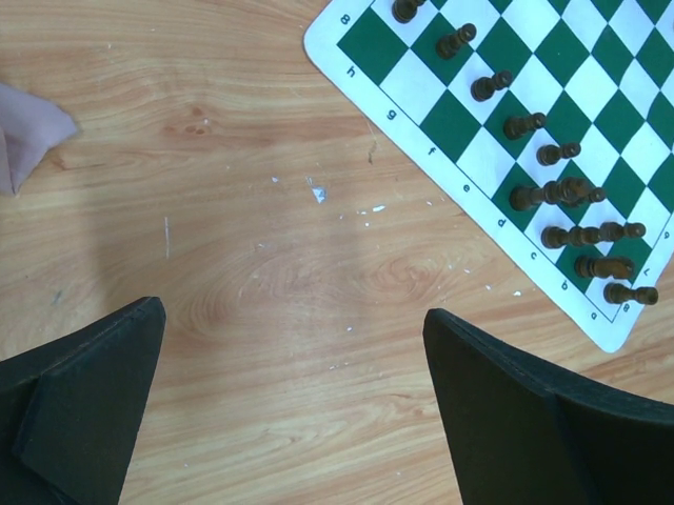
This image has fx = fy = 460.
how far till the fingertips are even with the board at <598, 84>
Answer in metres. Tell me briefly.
Something like 0.251 m.
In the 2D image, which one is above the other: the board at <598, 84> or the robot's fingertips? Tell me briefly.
In the 2D image, the board at <598, 84> is above the robot's fingertips.
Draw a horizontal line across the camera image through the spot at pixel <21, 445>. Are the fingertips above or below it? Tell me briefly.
The fingertips appear above the spot at pixel <21, 445> in the camera image.
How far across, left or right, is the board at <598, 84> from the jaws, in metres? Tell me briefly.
Approximately 0.234 m to the right.
